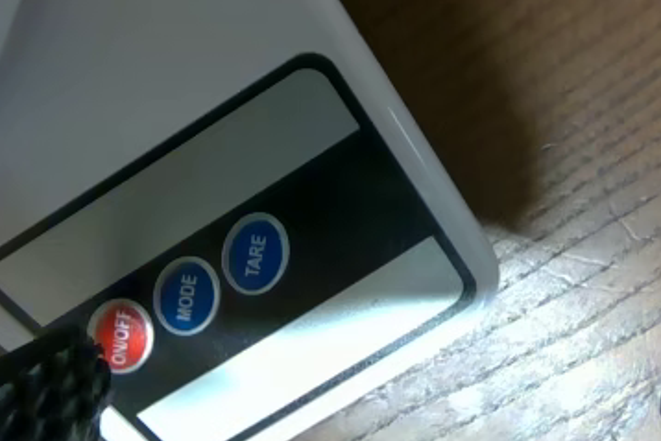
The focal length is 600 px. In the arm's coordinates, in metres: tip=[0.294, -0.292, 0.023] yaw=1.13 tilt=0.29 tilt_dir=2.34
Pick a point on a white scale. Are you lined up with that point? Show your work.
White scale: at (185, 194)
Going straight down, the gripper lands at: (378, 327)
Error right in the image ≈ -0.032 m
Error up in the image ≈ 0.027 m
Image right, in the arm's axes = (cos(yaw), sin(yaw)) = (cos(1.13), sin(1.13)) = (0.427, 0.904)
Image up, in the arm's axes = (-sin(yaw), cos(yaw)) = (-0.904, 0.427)
Move = error right · image right + error up · image up = -0.032 · (0.427, 0.904) + 0.027 · (-0.904, 0.427) = (-0.038, -0.017) m
Goal = tip + move = (0.294, -0.292) + (-0.038, -0.017) = (0.256, -0.309) m
Length of the move = √((-0.038)² + (-0.017)²) = 0.042 m
Lined up (within 0.02 m)? 0.042 ≥ 0.02, so no
